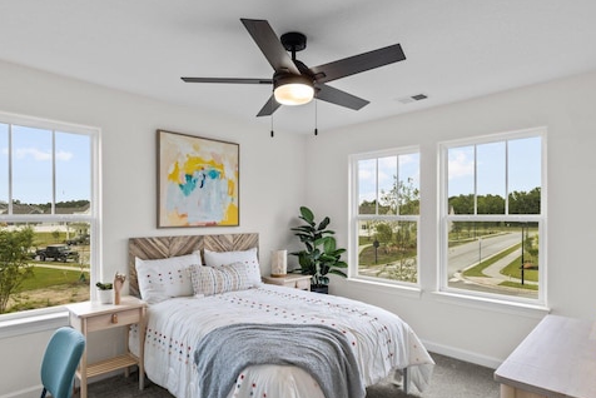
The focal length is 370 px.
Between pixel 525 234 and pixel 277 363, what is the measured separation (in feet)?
8.98

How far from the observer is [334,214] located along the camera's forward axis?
5014mm

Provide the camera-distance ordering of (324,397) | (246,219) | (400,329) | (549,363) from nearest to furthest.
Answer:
1. (549,363)
2. (324,397)
3. (400,329)
4. (246,219)

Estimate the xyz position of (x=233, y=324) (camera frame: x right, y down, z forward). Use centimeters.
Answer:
(-45, 89, 259)

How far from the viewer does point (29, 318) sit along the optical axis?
9.92 ft

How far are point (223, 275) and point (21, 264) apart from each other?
1648 mm

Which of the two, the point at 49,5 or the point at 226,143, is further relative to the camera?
the point at 226,143

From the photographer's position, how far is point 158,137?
12.5 feet

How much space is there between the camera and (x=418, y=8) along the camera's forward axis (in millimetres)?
2134

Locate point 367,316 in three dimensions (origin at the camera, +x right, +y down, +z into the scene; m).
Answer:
(0.54, 0.90, 2.81)

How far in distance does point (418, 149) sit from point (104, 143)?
3.22 metres

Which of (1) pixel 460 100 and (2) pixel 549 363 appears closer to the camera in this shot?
(2) pixel 549 363

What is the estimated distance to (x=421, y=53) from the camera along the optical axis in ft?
8.88

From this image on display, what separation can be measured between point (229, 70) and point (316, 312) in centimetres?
205

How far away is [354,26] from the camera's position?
2339mm

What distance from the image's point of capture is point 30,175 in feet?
10.3

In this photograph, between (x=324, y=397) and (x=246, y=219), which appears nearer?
(x=324, y=397)

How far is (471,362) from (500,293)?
0.75m

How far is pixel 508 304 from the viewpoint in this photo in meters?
3.38

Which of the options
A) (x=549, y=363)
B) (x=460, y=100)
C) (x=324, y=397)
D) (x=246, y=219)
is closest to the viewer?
(x=549, y=363)

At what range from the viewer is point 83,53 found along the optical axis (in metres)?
2.77

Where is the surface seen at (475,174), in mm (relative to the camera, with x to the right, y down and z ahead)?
(1833, -247, 3783)

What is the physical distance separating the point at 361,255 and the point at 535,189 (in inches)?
85.2
